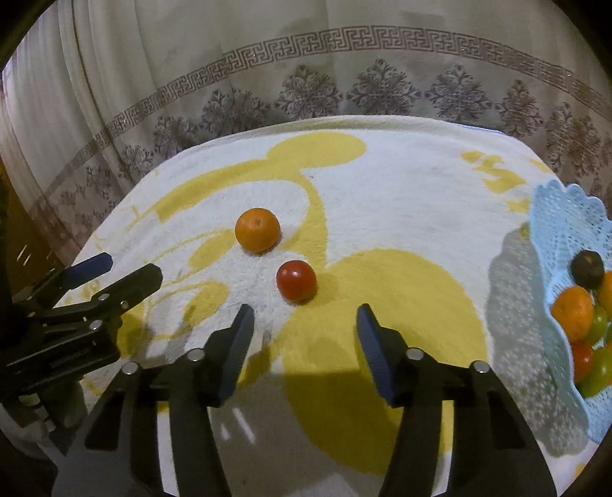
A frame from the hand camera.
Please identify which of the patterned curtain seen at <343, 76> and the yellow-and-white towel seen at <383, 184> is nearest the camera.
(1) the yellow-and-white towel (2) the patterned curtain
1
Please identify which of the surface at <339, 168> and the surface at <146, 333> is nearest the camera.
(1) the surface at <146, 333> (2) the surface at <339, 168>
1
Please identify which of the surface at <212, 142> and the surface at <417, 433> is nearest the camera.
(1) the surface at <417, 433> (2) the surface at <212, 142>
1
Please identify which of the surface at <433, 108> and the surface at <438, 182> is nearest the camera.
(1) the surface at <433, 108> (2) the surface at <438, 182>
2
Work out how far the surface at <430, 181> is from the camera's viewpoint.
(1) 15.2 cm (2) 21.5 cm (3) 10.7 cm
2
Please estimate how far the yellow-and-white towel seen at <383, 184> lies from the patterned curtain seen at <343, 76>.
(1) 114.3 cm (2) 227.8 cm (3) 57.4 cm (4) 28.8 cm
4
